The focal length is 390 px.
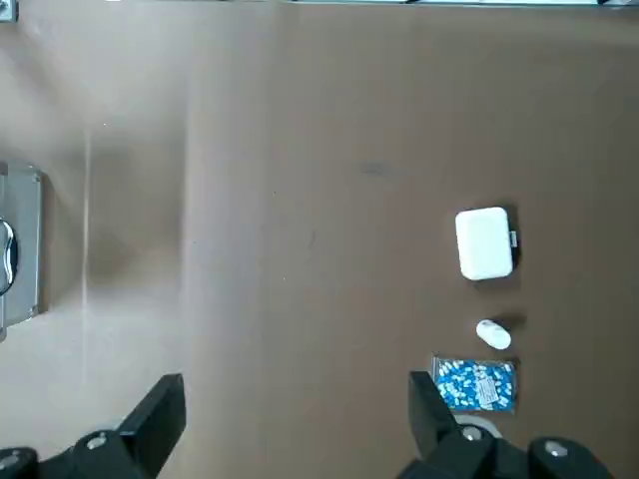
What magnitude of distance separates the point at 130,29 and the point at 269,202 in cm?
35.6

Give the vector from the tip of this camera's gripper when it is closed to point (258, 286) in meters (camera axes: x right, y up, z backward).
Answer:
(-0.094, -0.020, -0.478)

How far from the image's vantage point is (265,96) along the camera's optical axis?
2.026ft

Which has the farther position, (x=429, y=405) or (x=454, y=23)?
(x=454, y=23)

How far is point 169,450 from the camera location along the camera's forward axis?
0.410ft

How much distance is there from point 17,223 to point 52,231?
5.6 centimetres

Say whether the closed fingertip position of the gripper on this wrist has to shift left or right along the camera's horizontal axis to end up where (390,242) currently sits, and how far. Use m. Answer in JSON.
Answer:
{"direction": "right", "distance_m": 0.122}

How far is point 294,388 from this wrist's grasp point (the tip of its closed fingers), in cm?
52.3

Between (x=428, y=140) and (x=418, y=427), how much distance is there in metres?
0.556

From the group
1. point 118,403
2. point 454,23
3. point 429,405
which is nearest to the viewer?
point 429,405

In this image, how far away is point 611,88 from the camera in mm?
608

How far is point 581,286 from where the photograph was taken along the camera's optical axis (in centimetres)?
62.4

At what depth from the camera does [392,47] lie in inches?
24.04

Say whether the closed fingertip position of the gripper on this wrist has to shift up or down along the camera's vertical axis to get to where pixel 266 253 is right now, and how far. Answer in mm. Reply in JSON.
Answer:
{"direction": "up", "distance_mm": 34}

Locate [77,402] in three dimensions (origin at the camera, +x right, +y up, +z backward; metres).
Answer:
(-0.413, -0.274, -0.650)

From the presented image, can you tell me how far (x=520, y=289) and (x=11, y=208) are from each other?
2.616 feet

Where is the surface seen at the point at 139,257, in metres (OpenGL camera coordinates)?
(-0.299, -0.028, -0.635)

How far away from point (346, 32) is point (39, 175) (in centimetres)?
54.7

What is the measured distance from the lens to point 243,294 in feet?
2.084

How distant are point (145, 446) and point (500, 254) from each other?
57.8cm

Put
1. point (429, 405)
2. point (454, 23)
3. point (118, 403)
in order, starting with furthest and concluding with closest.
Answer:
point (118, 403) → point (454, 23) → point (429, 405)

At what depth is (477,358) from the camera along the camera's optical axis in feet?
2.075

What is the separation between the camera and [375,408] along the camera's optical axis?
0.640 meters

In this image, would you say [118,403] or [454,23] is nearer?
[454,23]

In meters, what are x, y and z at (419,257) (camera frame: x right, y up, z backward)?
(0.160, -0.027, -0.627)

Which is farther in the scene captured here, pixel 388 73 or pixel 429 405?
pixel 388 73

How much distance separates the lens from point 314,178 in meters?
0.623
